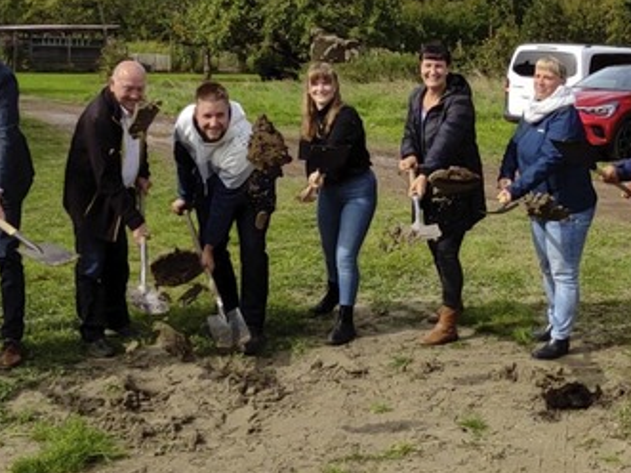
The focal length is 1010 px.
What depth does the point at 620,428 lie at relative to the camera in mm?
4818

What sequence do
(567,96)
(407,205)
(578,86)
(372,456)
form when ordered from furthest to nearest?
(578,86) → (407,205) → (567,96) → (372,456)

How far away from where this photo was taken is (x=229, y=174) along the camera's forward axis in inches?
231

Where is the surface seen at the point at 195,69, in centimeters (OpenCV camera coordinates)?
(-568, -789, 4792)

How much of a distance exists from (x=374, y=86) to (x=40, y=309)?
21041 millimetres

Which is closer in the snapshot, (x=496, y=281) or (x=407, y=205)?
(x=496, y=281)

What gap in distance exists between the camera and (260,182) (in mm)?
5919

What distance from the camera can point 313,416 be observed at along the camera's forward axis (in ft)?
16.5

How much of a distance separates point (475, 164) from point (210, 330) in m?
1.87

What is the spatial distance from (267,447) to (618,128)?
11.6m

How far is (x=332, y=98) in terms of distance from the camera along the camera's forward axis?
595 cm

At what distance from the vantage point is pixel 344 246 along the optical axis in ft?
20.3

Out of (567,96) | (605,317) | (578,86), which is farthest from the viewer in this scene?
(578,86)

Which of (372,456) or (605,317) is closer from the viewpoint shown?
(372,456)

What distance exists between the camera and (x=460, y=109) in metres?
5.87

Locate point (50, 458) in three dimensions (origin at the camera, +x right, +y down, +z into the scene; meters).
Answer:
(-1.16, 0.97, 4.39)

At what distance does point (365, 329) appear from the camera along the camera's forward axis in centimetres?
661

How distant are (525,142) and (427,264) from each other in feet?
8.99

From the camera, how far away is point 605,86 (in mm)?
15591

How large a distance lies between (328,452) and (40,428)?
139cm

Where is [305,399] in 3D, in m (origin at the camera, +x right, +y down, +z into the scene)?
(-0.05, 0.85, 5.29)

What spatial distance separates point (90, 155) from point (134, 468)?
205 centimetres

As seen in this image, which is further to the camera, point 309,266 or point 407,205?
point 407,205
